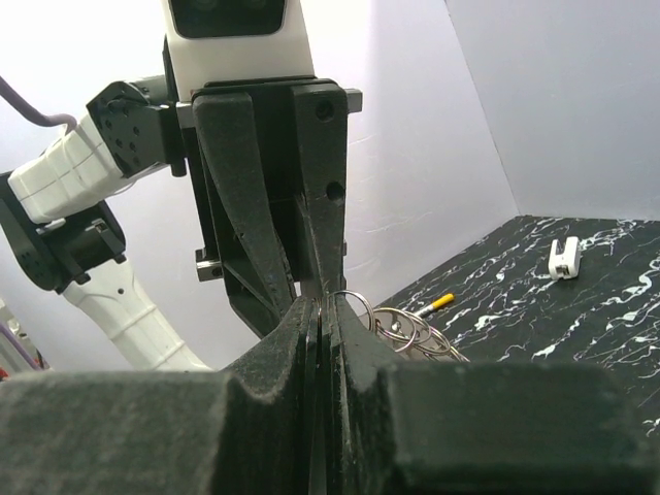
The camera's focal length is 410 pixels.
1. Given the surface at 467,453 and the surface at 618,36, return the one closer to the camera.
the surface at 467,453
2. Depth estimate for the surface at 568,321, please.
53.9 cm
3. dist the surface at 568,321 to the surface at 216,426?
60.8 cm
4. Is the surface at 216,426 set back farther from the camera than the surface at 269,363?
nope
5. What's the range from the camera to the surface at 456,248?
92.5 cm
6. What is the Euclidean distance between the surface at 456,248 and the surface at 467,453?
93.6 cm
